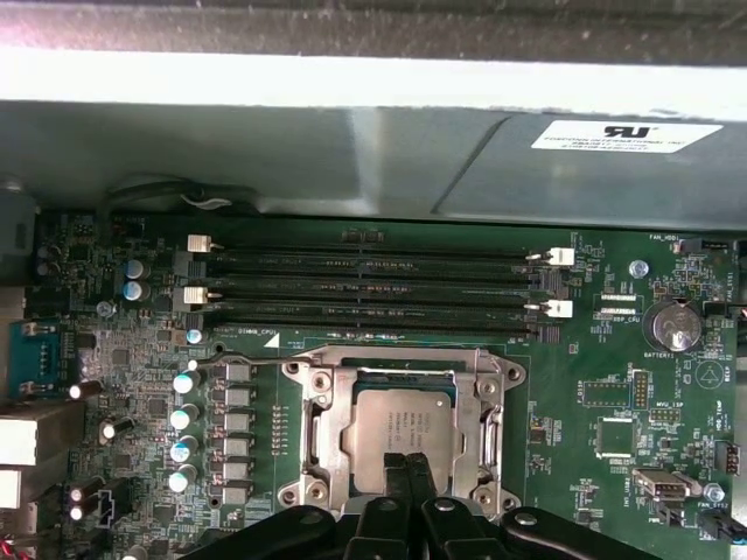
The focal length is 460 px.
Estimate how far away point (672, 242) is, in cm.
19.7
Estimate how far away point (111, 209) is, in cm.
16.0
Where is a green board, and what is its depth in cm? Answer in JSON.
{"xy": [578, 391], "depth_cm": 19.7}
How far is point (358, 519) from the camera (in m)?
0.102
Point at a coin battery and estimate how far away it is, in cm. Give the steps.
Position in the image: (674, 326)
Edges: (644, 327), (702, 327)
Apparent size = 702 - 644 = 58 px
Actual size ≈ 2.3 cm
Depth = focal length · actual size / apparent size = 460 · 2.3 / 58 = 18.2 cm
